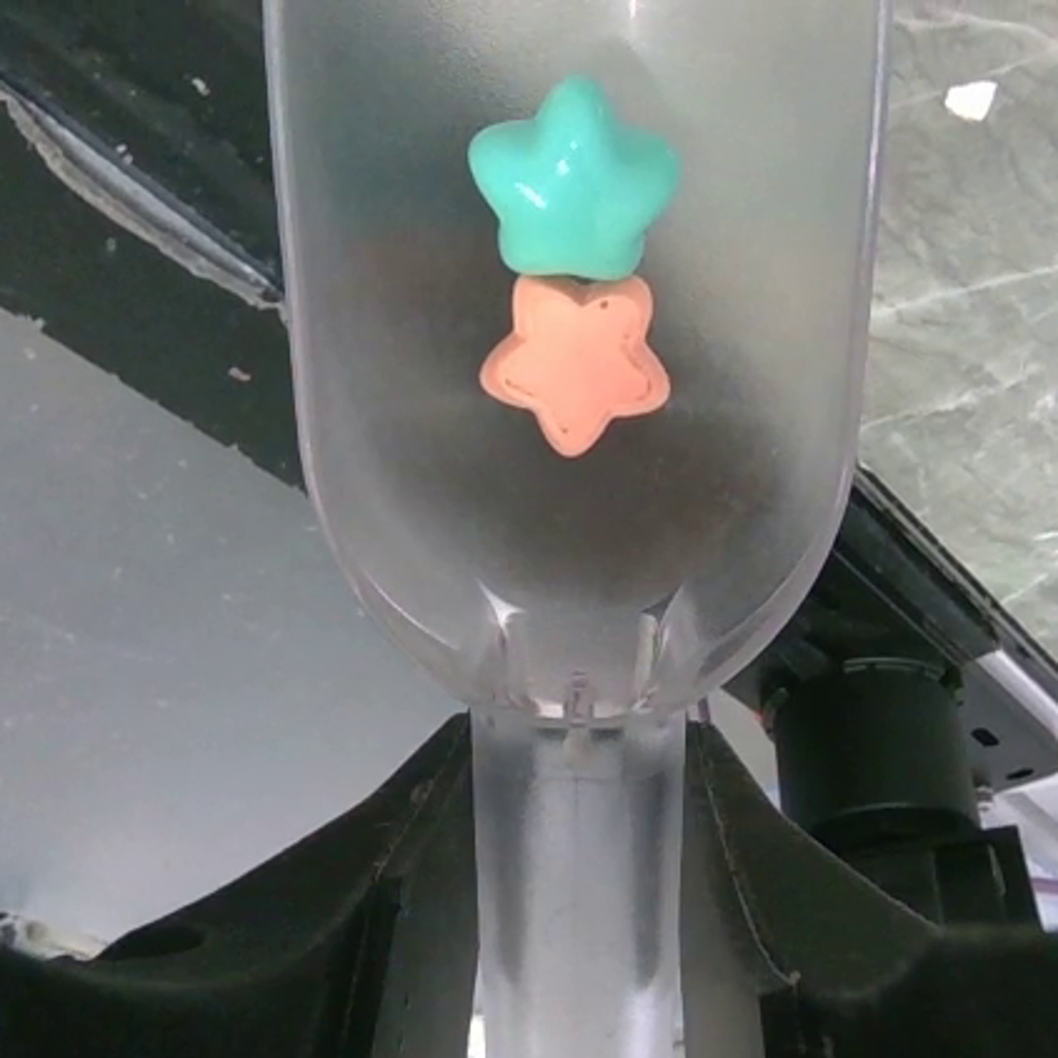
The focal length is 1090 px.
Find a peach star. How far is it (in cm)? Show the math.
Position in the image: (571, 368)
Edge pixels: (484, 364), (661, 369)
Size in the image = √((661 − 484)² + (369 − 364)²) = 177 px
Real size ≈ 1.8 cm
Distance = focal length × real size ÷ size in the image = 1090 × 1.8 ÷ 177 = 11.1 cm
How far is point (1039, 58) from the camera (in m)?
0.21
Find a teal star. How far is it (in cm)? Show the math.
Position in the image: (571, 173)
Edge pixels: (501, 237), (660, 138)
Size in the image = √((660 − 501)² + (237 − 138)²) = 187 px
Real size ≈ 1.8 cm
Distance = focal length × real size ÷ size in the image = 1090 × 1.8 ÷ 187 = 10.5 cm
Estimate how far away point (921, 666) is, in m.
0.35
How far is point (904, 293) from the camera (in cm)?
25.9
